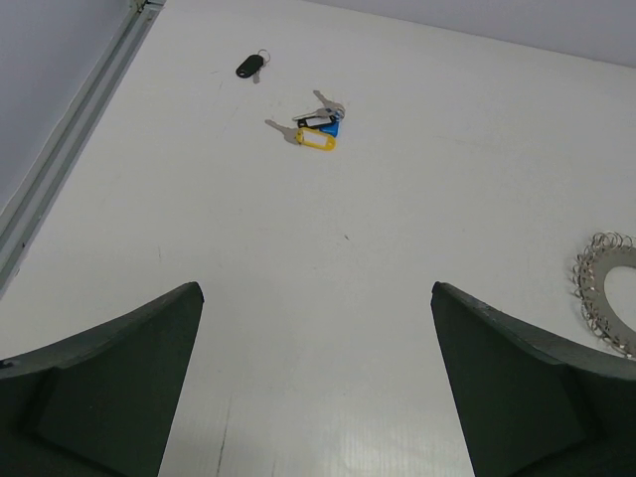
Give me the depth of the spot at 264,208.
About 410 mm.
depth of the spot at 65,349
About 83 mm.
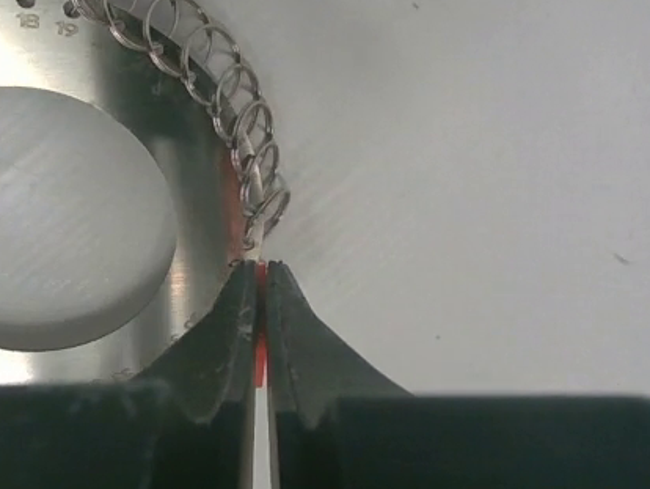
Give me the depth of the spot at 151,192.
About 180 mm.
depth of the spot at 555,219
About 250 mm.
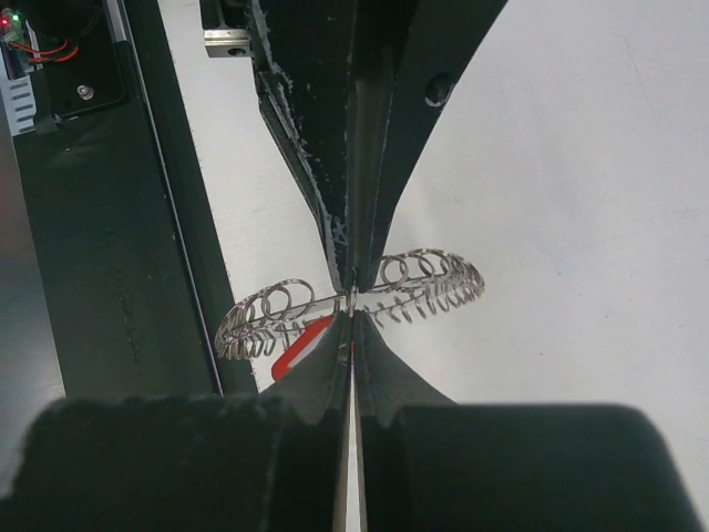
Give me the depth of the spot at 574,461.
About 31 mm.
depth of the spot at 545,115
About 424 mm.
